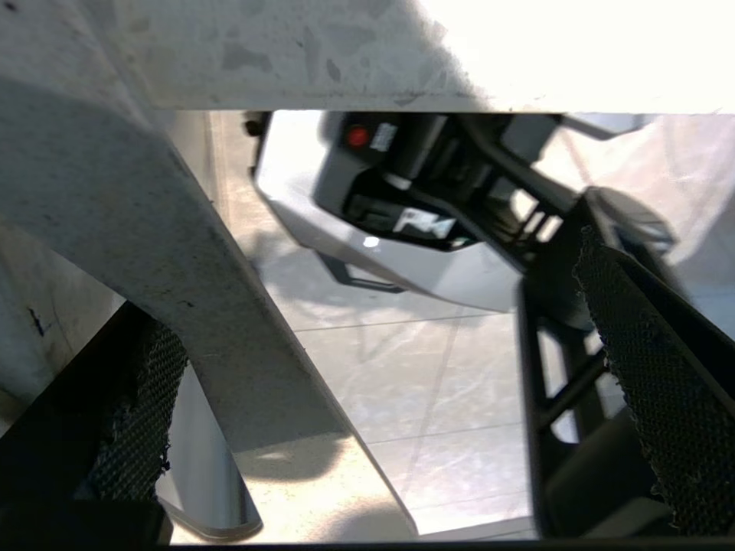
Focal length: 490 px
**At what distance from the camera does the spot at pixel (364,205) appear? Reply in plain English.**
The depth is 933 millimeters.

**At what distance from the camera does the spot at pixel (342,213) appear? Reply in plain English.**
The depth is 938 millimeters.

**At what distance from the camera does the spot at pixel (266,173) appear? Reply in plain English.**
The depth is 855 millimeters.

